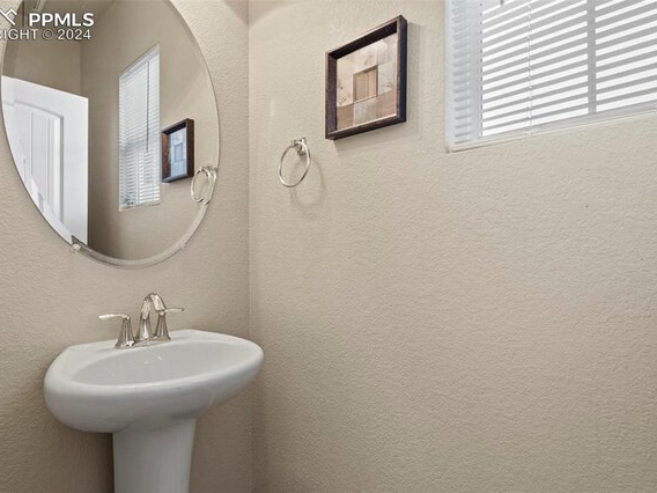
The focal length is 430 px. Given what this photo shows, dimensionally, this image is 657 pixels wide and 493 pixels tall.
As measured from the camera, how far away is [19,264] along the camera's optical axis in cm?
112

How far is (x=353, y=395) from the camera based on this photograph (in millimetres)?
1297

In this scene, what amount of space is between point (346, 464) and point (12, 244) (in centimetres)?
112

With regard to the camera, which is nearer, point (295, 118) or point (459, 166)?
point (459, 166)

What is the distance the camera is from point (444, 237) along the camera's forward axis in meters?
1.10

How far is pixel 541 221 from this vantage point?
945 millimetres

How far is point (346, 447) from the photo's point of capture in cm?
131

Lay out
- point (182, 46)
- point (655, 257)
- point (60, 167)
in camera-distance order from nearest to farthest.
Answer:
point (655, 257) < point (60, 167) < point (182, 46)

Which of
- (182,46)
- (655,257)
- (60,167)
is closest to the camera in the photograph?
(655,257)

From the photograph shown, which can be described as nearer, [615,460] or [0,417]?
[615,460]

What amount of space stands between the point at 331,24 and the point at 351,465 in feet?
4.46

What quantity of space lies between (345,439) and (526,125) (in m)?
1.01

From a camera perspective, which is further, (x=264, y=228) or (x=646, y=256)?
(x=264, y=228)

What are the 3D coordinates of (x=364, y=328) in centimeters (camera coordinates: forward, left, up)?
(127, -11, -24)

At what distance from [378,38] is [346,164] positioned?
36 centimetres

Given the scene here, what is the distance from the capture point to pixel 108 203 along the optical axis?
4.29 feet

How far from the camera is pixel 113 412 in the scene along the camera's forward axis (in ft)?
2.95

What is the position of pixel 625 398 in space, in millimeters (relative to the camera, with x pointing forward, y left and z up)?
(839, -569, -292)

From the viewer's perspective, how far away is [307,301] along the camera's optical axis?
1.44m

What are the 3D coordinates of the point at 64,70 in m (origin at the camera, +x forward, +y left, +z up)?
(1.24, 0.77, 0.51)

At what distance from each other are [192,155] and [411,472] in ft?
3.89

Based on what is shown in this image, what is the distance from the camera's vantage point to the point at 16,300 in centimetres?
112

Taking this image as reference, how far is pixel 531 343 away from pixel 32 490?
4.36 ft
